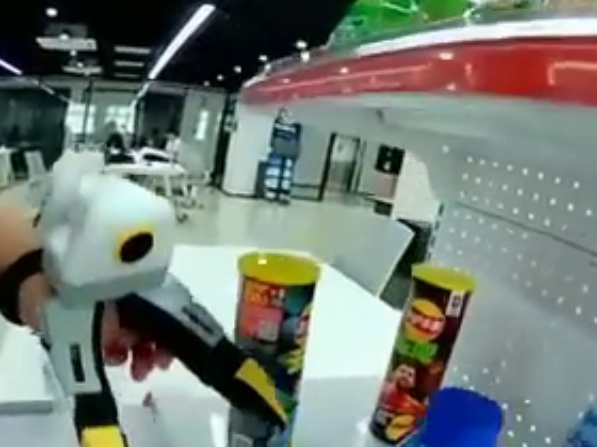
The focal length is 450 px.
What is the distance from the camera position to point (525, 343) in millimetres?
446

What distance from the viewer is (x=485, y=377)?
0.494m

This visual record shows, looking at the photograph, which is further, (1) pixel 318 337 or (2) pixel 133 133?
(2) pixel 133 133

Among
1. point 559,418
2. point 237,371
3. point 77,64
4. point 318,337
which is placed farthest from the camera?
point 77,64

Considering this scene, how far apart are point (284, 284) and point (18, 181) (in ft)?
26.183

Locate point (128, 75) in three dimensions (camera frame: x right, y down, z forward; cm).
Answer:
(-278.7, -256.9, 684.0)

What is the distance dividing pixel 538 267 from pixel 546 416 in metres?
0.167

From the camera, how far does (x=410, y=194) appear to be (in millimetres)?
3508

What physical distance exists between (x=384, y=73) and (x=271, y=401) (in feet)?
0.684

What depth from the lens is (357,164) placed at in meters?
7.411

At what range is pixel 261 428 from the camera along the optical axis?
37.3 centimetres

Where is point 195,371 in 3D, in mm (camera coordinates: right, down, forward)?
(-70, 95, 280)

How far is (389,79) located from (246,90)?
27.9cm

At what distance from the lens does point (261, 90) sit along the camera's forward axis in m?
0.417

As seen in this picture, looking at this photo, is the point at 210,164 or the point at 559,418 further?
the point at 210,164

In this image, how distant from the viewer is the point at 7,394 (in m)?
0.674

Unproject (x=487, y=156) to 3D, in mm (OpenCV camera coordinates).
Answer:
(233, -94, 532)

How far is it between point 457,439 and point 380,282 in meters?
1.481

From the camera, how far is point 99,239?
23.2cm

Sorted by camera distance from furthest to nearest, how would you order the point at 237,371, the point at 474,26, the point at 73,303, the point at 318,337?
the point at 318,337 > the point at 237,371 > the point at 73,303 > the point at 474,26

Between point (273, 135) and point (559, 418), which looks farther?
point (273, 135)

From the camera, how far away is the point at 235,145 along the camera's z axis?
744.7cm

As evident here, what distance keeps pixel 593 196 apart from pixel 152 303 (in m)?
0.416
